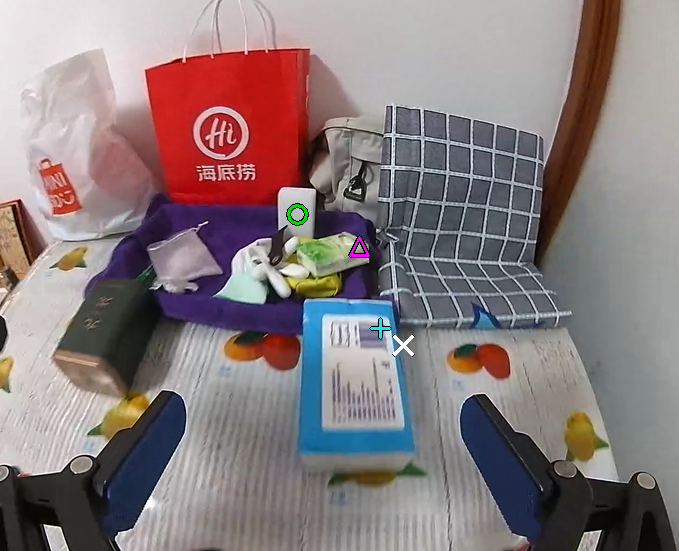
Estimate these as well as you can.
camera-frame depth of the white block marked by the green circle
18 in.
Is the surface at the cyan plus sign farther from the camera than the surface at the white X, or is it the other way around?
The surface at the white X.
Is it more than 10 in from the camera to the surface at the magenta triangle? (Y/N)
Y.
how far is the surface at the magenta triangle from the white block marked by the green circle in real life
4 in.
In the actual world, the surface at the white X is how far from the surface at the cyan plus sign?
3 in.
